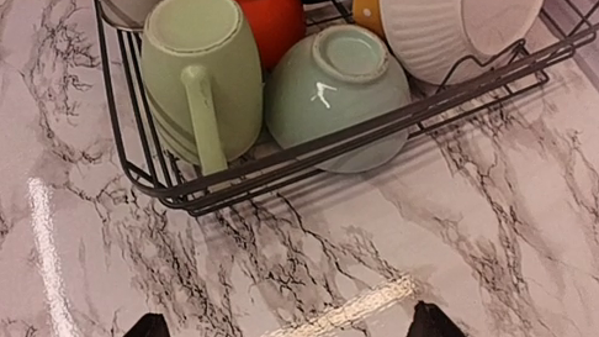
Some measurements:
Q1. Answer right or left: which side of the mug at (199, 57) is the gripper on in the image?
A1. right

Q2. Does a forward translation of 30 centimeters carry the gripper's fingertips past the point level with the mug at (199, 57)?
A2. yes

